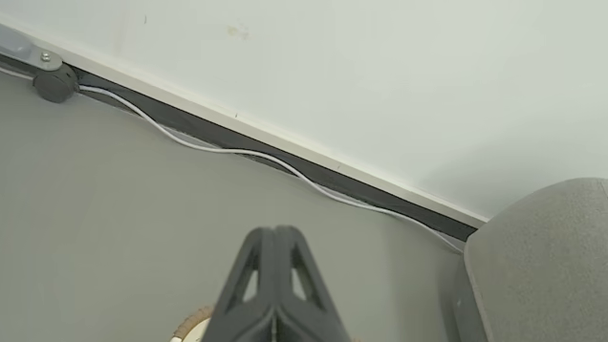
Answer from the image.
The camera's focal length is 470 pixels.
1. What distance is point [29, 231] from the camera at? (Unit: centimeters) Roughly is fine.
Estimated at 47 centimeters.
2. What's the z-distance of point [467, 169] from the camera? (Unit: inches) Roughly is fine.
Looks like 30 inches.
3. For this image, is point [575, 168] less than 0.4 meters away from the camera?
No
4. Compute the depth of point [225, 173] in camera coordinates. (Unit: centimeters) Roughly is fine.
It's roughly 68 centimeters from the lens.
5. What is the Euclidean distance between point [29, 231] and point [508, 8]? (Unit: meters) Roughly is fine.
About 0.60 meters.
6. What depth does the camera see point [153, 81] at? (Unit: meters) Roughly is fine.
Roughly 0.64 meters.
